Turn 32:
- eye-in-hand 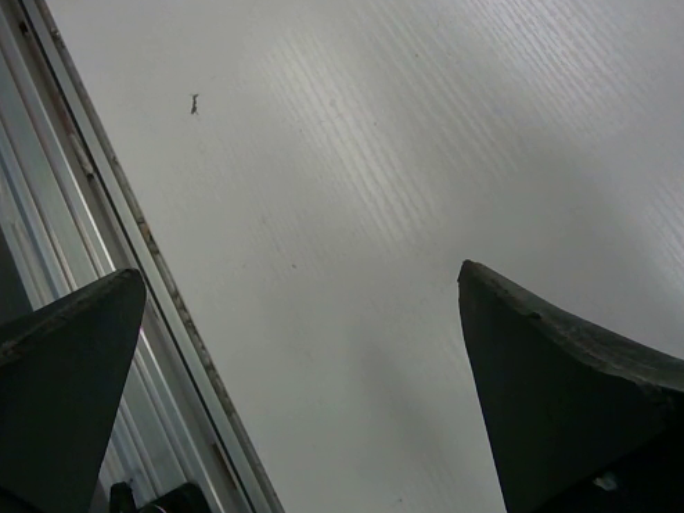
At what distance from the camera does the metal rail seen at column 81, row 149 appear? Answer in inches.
14.9 inches.
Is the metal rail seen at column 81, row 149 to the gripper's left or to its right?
Left.
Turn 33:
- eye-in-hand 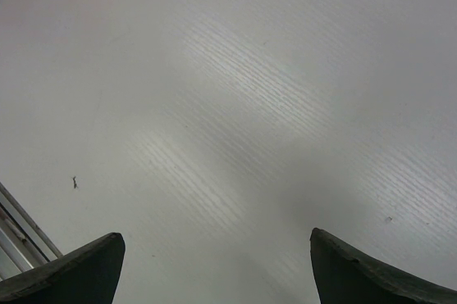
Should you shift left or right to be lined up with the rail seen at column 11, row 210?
Left.
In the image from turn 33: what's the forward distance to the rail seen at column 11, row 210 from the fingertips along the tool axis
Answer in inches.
5.6 inches.
